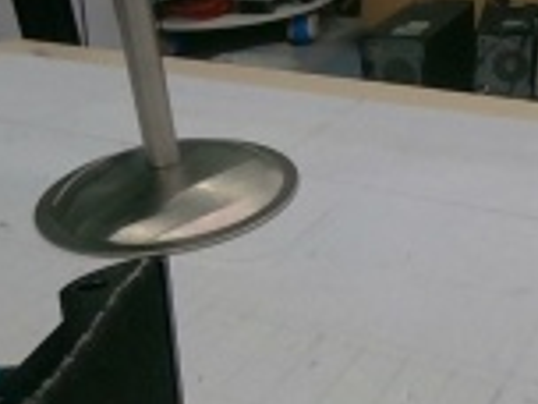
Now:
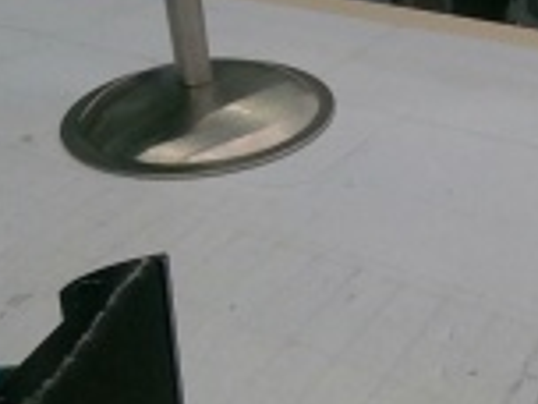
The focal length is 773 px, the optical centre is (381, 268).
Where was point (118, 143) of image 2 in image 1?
[91, 225]
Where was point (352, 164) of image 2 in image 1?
[315, 235]
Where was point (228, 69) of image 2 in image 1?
[196, 149]
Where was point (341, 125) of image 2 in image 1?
[305, 198]
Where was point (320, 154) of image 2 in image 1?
[284, 227]
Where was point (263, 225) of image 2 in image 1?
[230, 297]
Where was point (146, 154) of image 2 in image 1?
[118, 235]
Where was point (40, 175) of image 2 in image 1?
[15, 259]
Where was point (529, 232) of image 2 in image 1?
[484, 292]
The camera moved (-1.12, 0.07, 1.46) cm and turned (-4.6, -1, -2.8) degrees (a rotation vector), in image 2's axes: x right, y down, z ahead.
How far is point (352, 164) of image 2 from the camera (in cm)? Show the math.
In image 1: (315, 235)
Lens distortion: small
With the camera's turn undone = (315, 235) rotated by (4.6, 1, 2.8) degrees = (331, 170)
Parallax in x = 331 − 352 = -21 px
Pixels from centre = 331 − 381 = -50 px
Depth = (focal length × move right − pixels from centre × move ahead) / parallax = (773 × (-1.12) − (-50) × 1.46) / (-21) = (-865.76 − (-73)) / (-21) = -792.76 / (-21) = 37.8 cm
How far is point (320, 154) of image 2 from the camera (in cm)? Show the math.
In image 1: (284, 227)
Lens distortion: small
With the camera's turn undone = (284, 227) rotated by (4.6, 1, 2.8) degrees = (301, 160)
Parallax in x = 301 − 320 = -19 px
Pixels from centre = 301 − 381 = -80 px
Depth = (focal length × move right − pixels from centre × move ahead) / parallax = (773 × (-1.12) − (-80) × 1.46) / (-19) = (-865.76 − (-116.8)) / (-19) = -748.96 / (-19) = 39.4 cm
